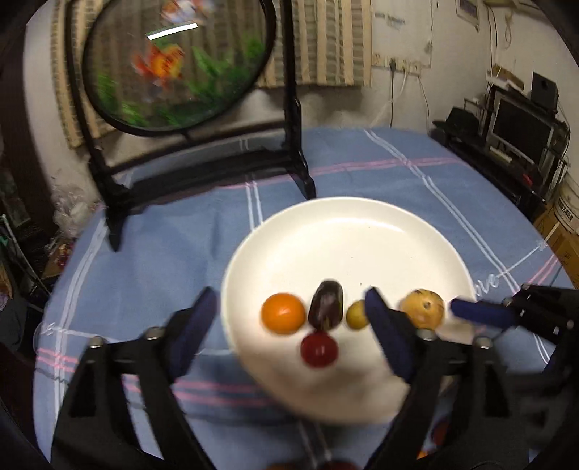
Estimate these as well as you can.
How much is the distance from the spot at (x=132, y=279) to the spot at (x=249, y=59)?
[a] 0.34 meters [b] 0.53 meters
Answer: a
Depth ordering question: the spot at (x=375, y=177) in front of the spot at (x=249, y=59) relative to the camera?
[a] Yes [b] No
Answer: b
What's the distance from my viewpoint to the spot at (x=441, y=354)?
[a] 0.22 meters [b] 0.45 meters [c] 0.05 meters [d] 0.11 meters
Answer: c
